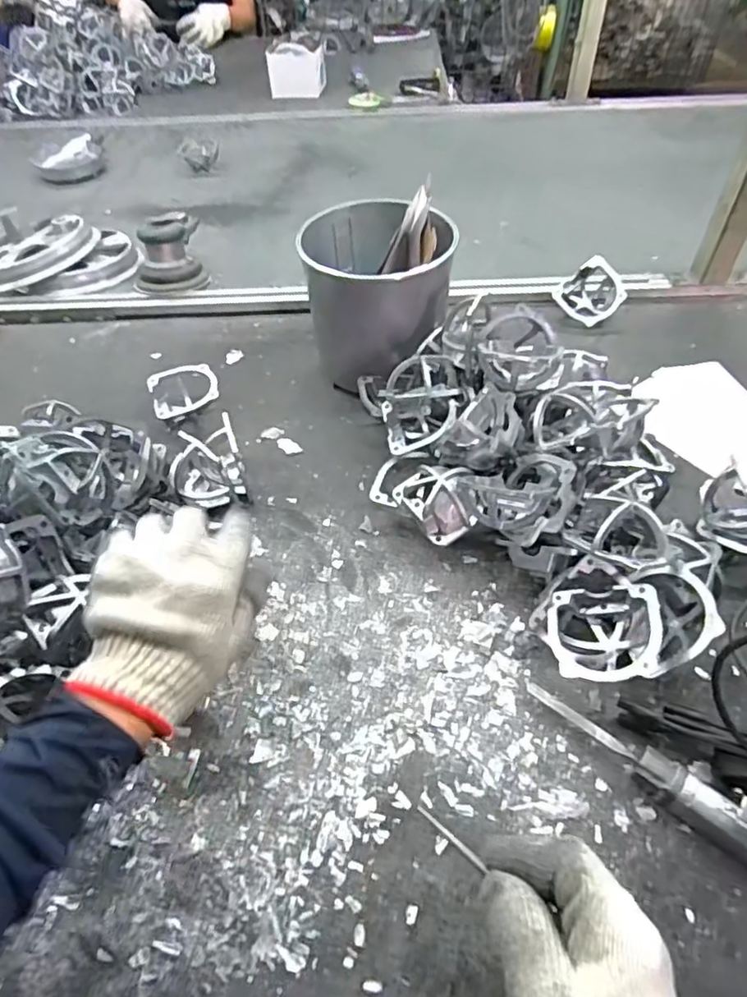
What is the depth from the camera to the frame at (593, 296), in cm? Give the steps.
Edge pixels: (567, 316), (617, 272)
Physical size across the line of sight ≈ 9.5 cm
Apparent size = √((617 - 567)² + (316 - 272)²) = 67 px
Focal length ≈ 580 px
Distance = focal length · physical size / apparent size = 580 · 9.5 / 67 = 82.2 cm
